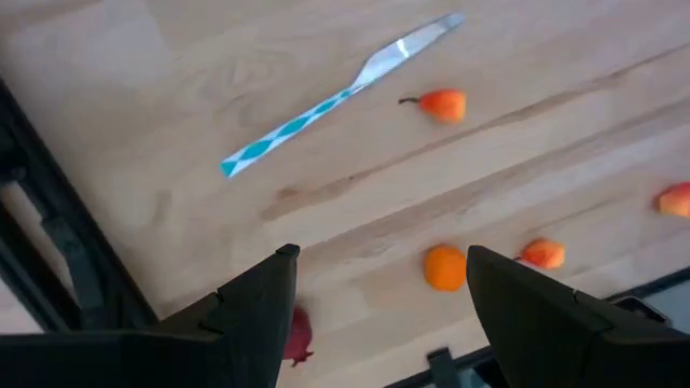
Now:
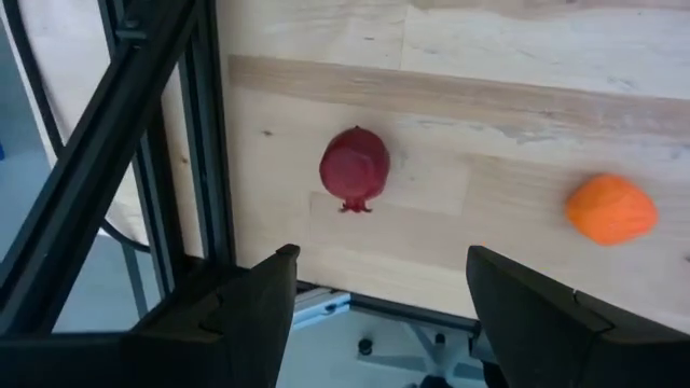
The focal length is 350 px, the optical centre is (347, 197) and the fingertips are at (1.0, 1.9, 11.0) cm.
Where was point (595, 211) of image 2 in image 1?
[441, 271]
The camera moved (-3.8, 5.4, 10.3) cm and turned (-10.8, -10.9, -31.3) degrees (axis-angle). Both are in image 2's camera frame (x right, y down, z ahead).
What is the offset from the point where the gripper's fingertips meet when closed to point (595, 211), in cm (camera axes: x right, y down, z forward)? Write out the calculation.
Same point in image 1: (441, 271)
Lens distortion: small
With the camera's turn undone = (441, 271) rotated by (10.8, 10.9, 31.3) degrees = (472, 266)
Shift in x = 472 − 595 = -123 px
Pixels from centre = 472 − 347 = 125 px
Depth = (focal length × move right − pixels from centre × move ahead) ÷ shift = (350 × (-3.8) − 125 × 10.3) ÷ (-123) = (-1330 − 1287.5) ÷ (-123) = -2617.5 ÷ (-123) = 21.3 cm
Right of the camera ≈ 15.3 cm
Down from the camera ≈ 0.9 cm
Offset = (right, down, depth) − fingertips = (15.3, 0.9, 21.3) − (1.0, 1.9, 11.0) = (14.3, -1.0, 10.3) cm
Between the fingers? no
